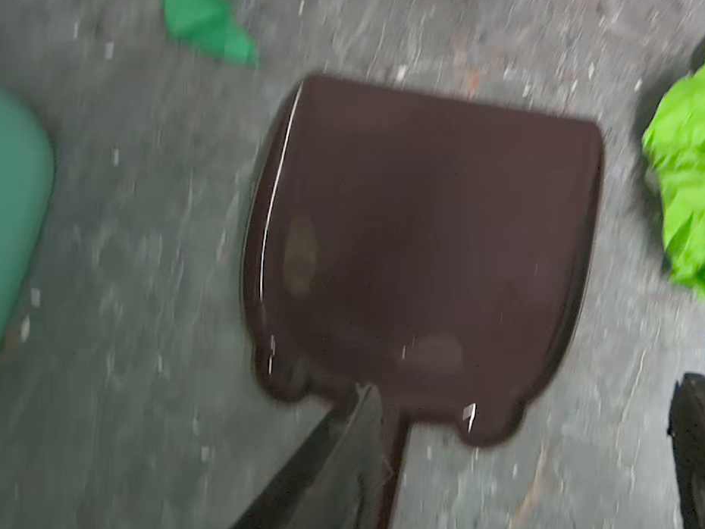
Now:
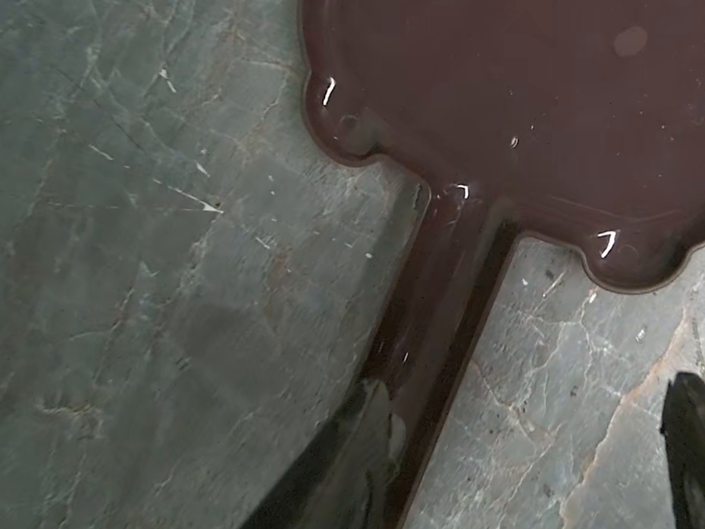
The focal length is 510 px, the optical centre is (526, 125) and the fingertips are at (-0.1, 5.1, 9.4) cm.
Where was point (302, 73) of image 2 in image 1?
[251, 345]
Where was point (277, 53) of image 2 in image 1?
[234, 330]
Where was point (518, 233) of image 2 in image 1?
[410, 424]
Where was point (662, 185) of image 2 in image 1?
[506, 359]
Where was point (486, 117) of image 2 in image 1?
[381, 342]
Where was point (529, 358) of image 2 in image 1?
[441, 508]
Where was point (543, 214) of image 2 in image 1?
[428, 403]
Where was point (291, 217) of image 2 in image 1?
[261, 445]
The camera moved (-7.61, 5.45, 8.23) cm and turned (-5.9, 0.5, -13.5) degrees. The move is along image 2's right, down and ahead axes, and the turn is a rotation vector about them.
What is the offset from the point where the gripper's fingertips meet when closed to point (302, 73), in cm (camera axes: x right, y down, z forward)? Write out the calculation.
Match in image 1: (251, 345)
Lens distortion: small, but non-square pixels can throw off triangulation
Estimated depth ≈ 17.3 cm
Right of the camera = (x − centre x) × depth / focal length = (302 − 526) × 17.3 / 510 = -7.6 cm
Down from the camera = (y − centre y) × depth / focal length = (73 − 125) × 17.3 / 510 = -1.8 cm
Offset = (right, down, depth) − fingertips = (-7.6, -1.8, 17.3) − (-0.1, 5.1, 9.4) = (-7.5, -6.9, 7.9) cm
Would closing now pinch that exact spot? no
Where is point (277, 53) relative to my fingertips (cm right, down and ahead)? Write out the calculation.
Match in image 1: (234, 330)
Lens distortion: small, but non-square pixels can throw off triangulation
Estimated depth ≈ 17.3 cm
Right of the camera ≈ -8.5 cm
Down from the camera ≈ -2.3 cm
Offset = (right, down, depth) − fingertips = (-8.5, -2.3, 17.3) − (-0.1, 5.1, 9.4) = (-8.4, -7.4, 7.9) cm
Would closing now pinch that exact spot? no
